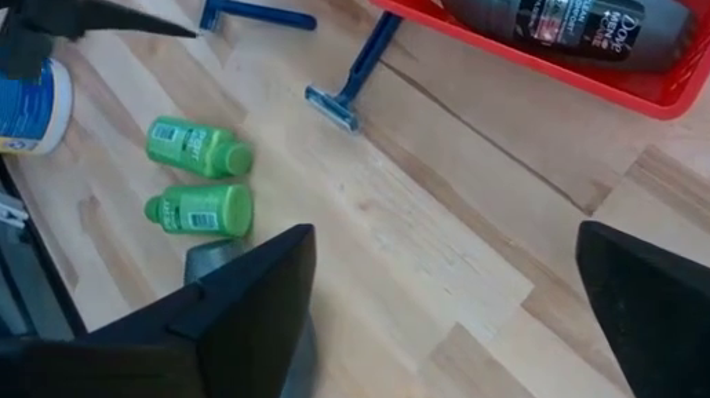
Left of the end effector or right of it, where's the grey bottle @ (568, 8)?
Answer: Pretty sure it's right.
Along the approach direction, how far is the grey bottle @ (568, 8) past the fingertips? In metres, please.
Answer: Roughly 0.108m ahead of the tips.
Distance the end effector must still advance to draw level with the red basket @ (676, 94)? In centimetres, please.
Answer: It's 6.6cm.
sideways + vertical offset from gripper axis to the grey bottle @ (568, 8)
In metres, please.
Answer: It's 0.055m right and 0.054m up.
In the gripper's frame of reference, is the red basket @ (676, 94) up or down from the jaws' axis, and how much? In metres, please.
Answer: The gripper should go 0.025m up.
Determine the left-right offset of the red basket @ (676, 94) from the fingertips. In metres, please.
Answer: Roughly 0.084m right.
